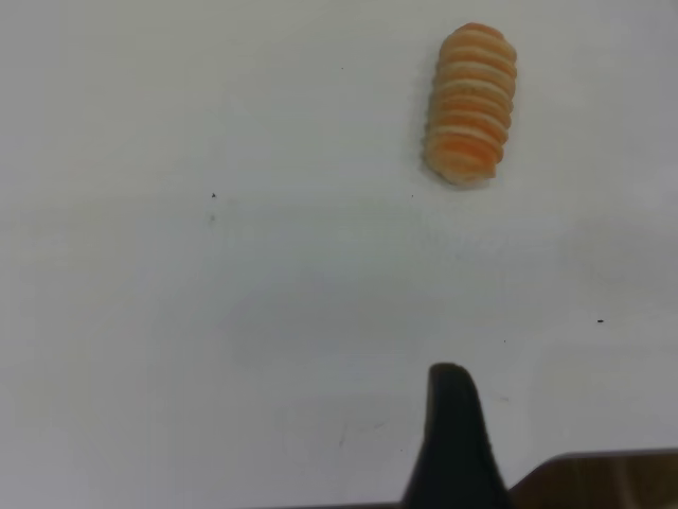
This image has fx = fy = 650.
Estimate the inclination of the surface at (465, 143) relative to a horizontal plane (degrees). 14
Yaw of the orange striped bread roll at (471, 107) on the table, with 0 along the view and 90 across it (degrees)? 14
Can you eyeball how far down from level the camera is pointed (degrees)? 63
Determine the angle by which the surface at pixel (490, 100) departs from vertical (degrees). 71
